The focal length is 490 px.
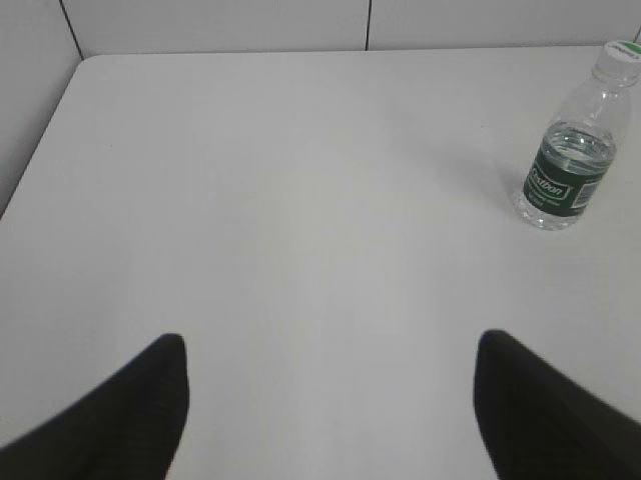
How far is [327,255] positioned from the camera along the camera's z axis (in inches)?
17.85

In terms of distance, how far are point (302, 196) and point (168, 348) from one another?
1.322 ft

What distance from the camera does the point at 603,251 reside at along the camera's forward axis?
1.513ft

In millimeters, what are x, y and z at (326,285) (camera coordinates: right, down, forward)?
(5, 54, 431)

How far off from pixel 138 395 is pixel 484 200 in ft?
1.52

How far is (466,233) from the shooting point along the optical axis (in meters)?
0.47

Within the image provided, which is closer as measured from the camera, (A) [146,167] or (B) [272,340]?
(B) [272,340]

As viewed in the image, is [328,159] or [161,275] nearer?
[161,275]

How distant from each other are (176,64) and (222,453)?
522mm

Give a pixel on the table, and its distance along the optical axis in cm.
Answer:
[40, 149], 55.0 cm

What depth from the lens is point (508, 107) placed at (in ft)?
2.03

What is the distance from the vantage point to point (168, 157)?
1.789 ft

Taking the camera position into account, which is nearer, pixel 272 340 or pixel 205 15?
pixel 272 340

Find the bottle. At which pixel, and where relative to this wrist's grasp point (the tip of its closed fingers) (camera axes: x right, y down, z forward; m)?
[570, 149], offset (0.210, -0.099, 0.304)

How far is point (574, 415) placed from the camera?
8.1 cm

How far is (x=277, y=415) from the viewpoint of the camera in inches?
13.94

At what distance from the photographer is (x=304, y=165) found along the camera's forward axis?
1.769 ft

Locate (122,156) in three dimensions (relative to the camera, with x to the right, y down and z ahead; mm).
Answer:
(-218, -74, 545)

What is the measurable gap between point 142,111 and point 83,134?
0.239 ft
